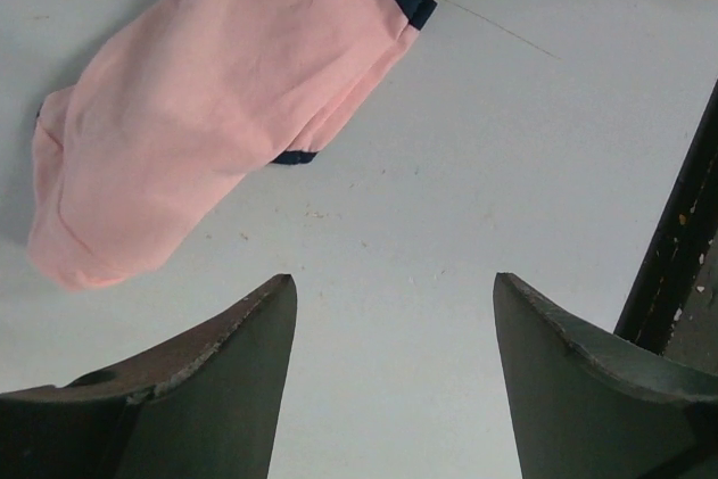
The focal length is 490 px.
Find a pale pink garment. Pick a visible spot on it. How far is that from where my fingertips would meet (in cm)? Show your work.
Where the fingertips would meet: at (393, 285), depth ≈ 14.9 cm
Pale pink garment: at (232, 80), depth ≈ 22.1 cm
Forward = object depth − fingertip depth = 22.1 − 14.9 = 7.2 cm
Right of the fingertips ≈ -7.3 cm
Down from the fingertips ≈ -8.4 cm
Total distance = √(forward² + right² + down²) = √(7.2² + (-7.3)² + (-8.4)²) = 13.3 cm
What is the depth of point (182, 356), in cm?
8.4
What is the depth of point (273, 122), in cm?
22.6
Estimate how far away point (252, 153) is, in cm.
22.5
